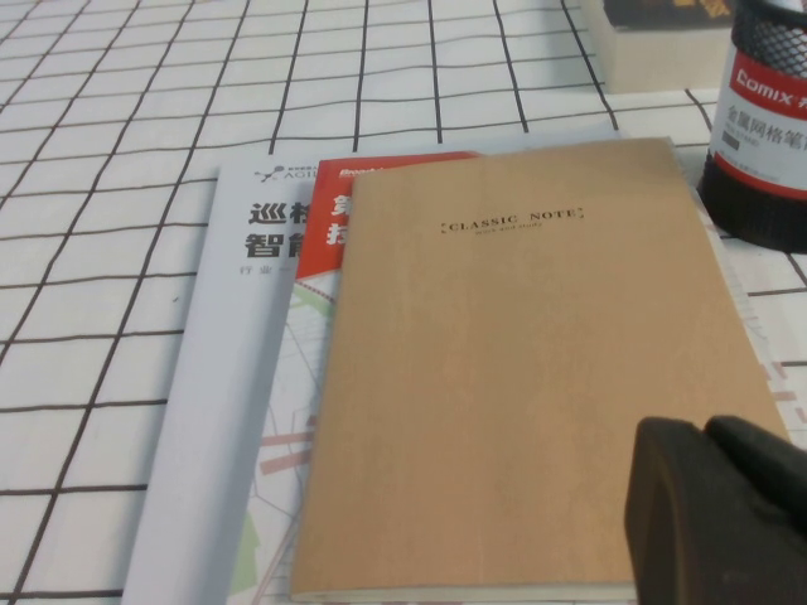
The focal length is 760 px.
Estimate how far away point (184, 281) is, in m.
0.365
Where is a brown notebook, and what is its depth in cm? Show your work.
Pixel: (530, 366)
Edge pixels: (326, 370), (762, 368)
Apparent size = √((762 − 326)² + (370 − 368)²) = 436 px
Actual size ≈ 15.0 cm
Distance = focal length × actual size / apparent size = 760 × 15.0 / 436 = 26.1 cm
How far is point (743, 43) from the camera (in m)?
0.299
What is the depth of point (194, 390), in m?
0.305
